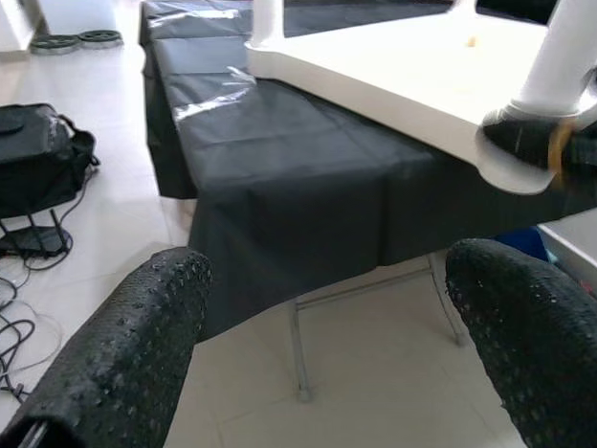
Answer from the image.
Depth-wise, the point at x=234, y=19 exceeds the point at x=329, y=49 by 245 mm.
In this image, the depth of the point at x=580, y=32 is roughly 250 mm.
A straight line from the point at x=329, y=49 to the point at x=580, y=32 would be 299 mm long.
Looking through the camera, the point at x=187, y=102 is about 417 mm away.
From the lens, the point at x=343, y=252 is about 340 mm away.
